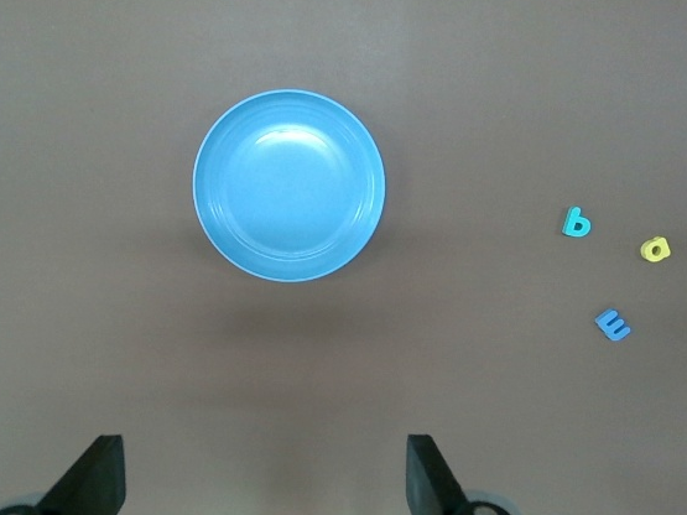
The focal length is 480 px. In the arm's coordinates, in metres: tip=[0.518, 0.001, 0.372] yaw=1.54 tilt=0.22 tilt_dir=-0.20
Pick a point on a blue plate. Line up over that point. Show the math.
Blue plate: pixel (289, 171)
Going straight down, the gripper lands at: (299, 219)
Error right in the picture ≈ -0.011 m
Error up in the picture ≈ 0.052 m
Picture right, in the arm's axes = (cos(yaw), sin(yaw)) = (cos(1.54), sin(1.54)) = (0.031, 1.000)
Picture up, in the arm's axes = (-sin(yaw), cos(yaw)) = (-1.000, 0.031)
Move = error right × picture right + error up × picture up = -0.011 × (0.031, 1.000) + 0.052 × (-1.000, 0.031) = (-0.052, -0.009) m
Target = tip + move = (0.518, 0.001) + (-0.052, -0.009) = (0.466, -0.008) m
Length of the move = √((-0.052)² + (-0.009)²) = 0.053 m
Already lined up (within 0.02 m)? 0.053 ≥ 0.02, so no
